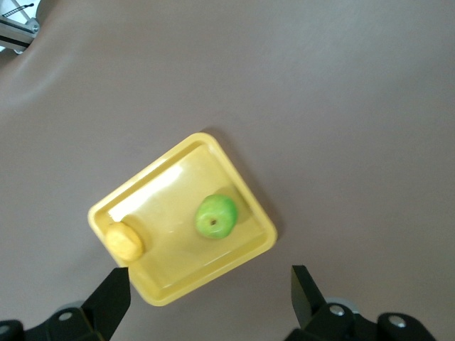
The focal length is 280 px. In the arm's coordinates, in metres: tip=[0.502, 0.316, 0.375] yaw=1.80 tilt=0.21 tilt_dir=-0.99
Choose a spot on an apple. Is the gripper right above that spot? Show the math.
Apple: at (215, 218)
Where the gripper would land: (259, 166)
Gap right in the image ~ -0.071 m
Gap up in the image ~ -0.082 m
Image right, in the arm's axes = (cos(yaw), sin(yaw)) = (cos(1.80), sin(1.80)) = (-0.227, 0.974)
Image up, in the arm's axes = (-sin(yaw), cos(yaw)) = (-0.974, -0.227)
Move = gap right * image right + gap up * image up = -0.071 * (-0.227, 0.974) + (-0.082) * (-0.974, -0.227) = (0.096, -0.051) m
Target = tip + move = (0.502, 0.316) + (0.096, -0.051) = (0.598, 0.265) m
Length of the move = sqrt(0.096**2 + (-0.051)**2) = 0.109 m
Lined up (within 0.02 m)? 0.109 >= 0.02, so no
